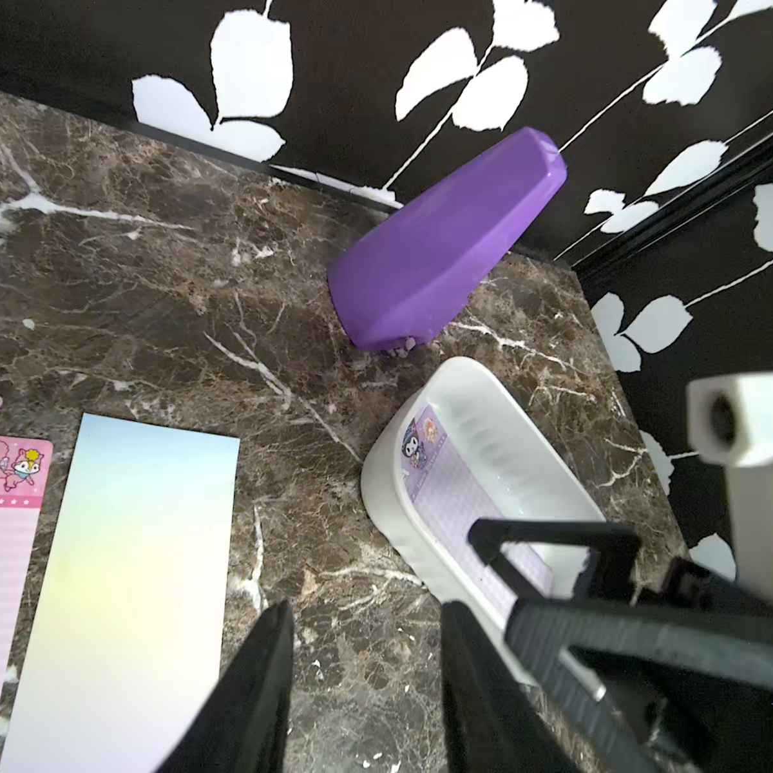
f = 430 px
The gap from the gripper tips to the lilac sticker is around thirty-two centimetres.
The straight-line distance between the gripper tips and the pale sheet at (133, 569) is twenty centimetres.
